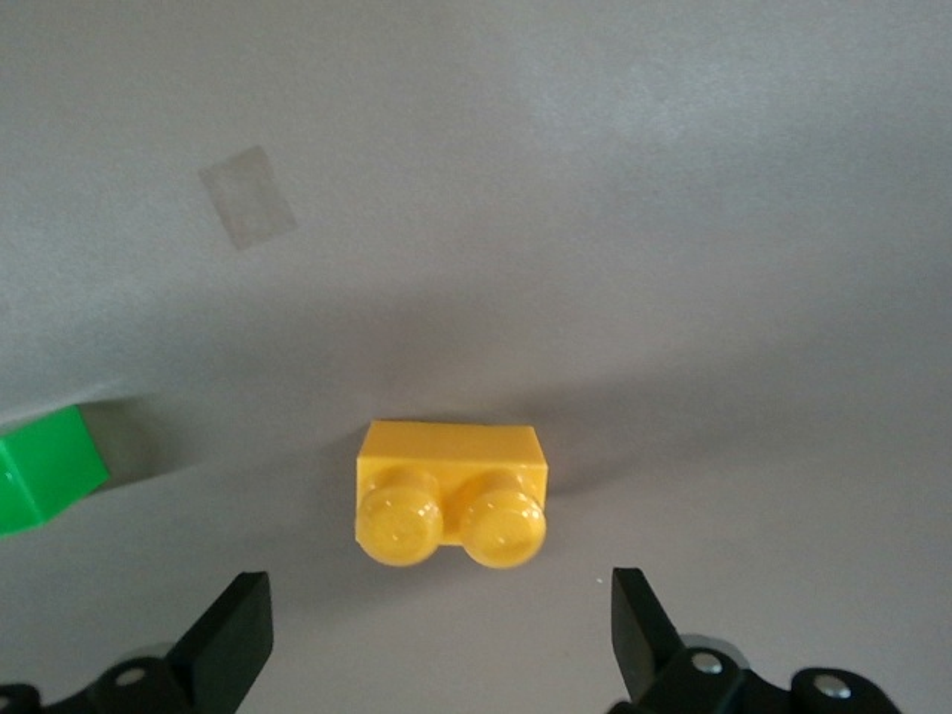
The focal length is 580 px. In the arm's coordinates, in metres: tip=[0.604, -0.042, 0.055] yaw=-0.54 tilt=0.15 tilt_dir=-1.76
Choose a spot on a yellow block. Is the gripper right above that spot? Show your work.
Yellow block: pixel (438, 484)
Where the gripper would land: (444, 533)
Offset right in the picture ≈ -0.002 m
Offset up in the picture ≈ 0.017 m
Picture right, in the arm's axes = (cos(yaw), sin(yaw)) = (cos(-0.54), sin(-0.54)) = (0.858, -0.514)
Picture up, in the arm's axes = (-sin(yaw), cos(yaw)) = (0.514, 0.858)
Move = offset right × picture right + offset up × picture up = -0.002 × (0.858, -0.514) + 0.017 × (0.514, 0.858) = (0.007, 0.016) m
New position = tip + move = (0.604, -0.042) + (0.007, 0.016) = (0.611, -0.026) m
Distance to move = √(0.007² + 0.016²) = 0.017 m
Lined up (within 0.02 m)? 0.017 < 0.02, so yes
